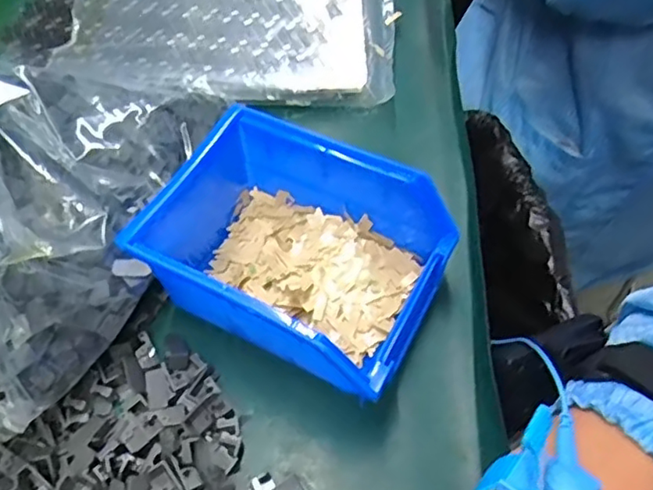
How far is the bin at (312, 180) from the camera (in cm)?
32.6
